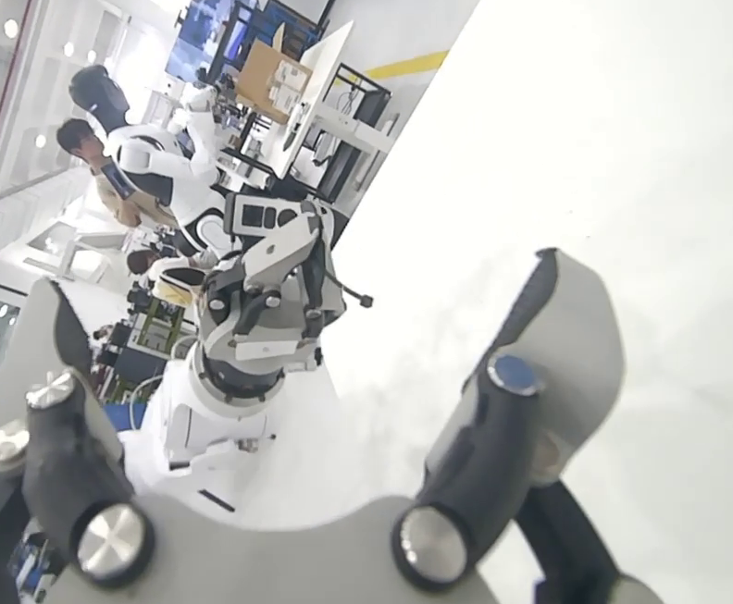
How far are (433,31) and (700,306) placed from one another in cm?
242.6

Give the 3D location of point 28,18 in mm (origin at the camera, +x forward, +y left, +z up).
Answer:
(3706, 3754, 3150)

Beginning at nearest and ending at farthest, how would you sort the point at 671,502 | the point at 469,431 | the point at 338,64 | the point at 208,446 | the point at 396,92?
1. the point at 469,431
2. the point at 671,502
3. the point at 208,446
4. the point at 338,64
5. the point at 396,92

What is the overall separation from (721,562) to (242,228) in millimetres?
305

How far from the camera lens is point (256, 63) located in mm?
1728

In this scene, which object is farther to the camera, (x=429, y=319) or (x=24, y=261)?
(x=24, y=261)

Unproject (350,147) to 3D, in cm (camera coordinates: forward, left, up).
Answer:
(267.6, 12.5, 104.8)

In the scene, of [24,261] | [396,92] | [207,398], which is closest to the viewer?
[207,398]

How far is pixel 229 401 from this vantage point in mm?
305

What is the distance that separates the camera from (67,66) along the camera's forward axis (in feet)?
13.876

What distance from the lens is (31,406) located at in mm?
73

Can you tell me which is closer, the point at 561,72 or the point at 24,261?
the point at 561,72

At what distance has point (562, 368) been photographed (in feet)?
0.296

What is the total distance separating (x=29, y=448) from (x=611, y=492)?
10.55 inches

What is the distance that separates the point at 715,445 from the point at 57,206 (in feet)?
21.361

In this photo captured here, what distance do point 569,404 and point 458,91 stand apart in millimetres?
518

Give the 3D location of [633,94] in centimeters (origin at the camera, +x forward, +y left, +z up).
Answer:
(30.7, -18.5, 14.9)

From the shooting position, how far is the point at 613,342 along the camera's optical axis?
93 millimetres

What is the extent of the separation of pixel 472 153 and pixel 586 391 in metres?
0.410

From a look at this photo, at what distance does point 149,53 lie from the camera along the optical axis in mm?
4284

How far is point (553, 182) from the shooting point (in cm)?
34.5

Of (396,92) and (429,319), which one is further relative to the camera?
(396,92)

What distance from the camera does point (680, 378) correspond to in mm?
241
